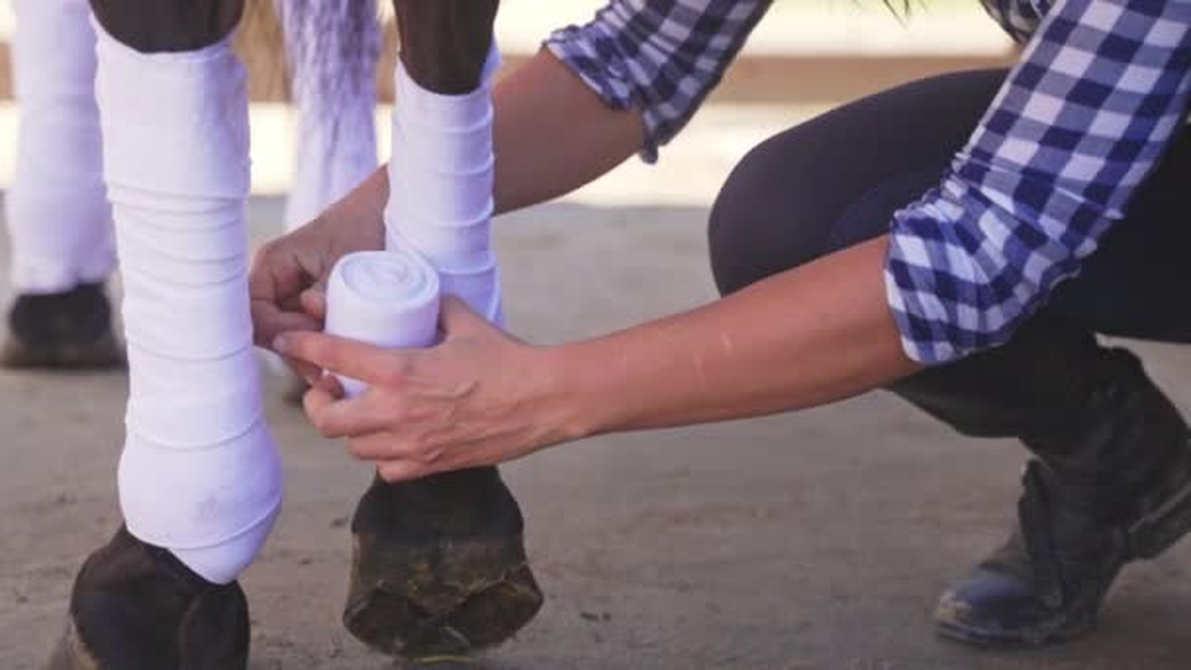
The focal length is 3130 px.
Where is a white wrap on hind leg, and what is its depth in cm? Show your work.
Pixel: (187, 308)
Edge pixels: (167, 53), (210, 578)
Span in pixels = sqrt((210 - 167)^2 + (578 - 53)^2) = 527 px
Physical span: about 30.0 cm
Depth = focal length * physical span / span in pixels = 3130 * 30.0 / 527 = 178.2 cm
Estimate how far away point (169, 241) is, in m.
1.765
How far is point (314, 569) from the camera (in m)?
2.224
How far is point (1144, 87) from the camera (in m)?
1.799
